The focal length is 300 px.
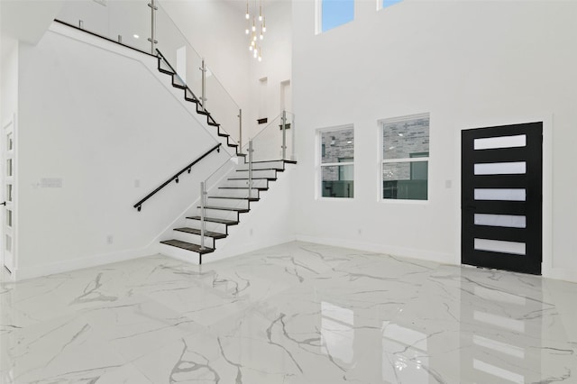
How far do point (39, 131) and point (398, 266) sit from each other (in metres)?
5.62

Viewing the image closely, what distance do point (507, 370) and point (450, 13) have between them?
520cm

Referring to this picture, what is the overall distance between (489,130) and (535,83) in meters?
0.81

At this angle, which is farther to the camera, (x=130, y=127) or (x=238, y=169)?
(x=238, y=169)

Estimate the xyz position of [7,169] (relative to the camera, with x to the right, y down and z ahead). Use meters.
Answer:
(-4.28, -0.35, 4.63)

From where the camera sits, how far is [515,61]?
445cm

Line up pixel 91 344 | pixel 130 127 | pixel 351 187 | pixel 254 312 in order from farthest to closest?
pixel 351 187 → pixel 130 127 → pixel 254 312 → pixel 91 344

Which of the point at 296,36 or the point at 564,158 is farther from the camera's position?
the point at 296,36

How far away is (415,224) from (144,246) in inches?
191

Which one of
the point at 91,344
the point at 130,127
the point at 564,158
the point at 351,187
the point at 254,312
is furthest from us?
the point at 351,187

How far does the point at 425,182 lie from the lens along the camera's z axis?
5387 mm

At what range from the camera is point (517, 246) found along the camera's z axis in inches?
178

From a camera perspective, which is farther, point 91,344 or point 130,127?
point 130,127

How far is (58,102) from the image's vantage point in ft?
14.4

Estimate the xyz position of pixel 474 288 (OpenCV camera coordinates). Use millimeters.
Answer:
(2331, 1213, 3805)

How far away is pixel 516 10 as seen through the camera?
4.43m

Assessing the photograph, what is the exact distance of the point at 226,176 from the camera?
659cm

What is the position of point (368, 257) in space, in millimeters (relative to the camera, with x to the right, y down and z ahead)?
(1415, 1159, 5391)

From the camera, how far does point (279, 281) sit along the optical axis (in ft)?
13.4

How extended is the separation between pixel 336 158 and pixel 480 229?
9.85 feet

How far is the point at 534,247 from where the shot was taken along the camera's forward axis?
4359 millimetres

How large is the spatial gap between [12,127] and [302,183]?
5047mm

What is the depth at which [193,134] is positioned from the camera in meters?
6.25
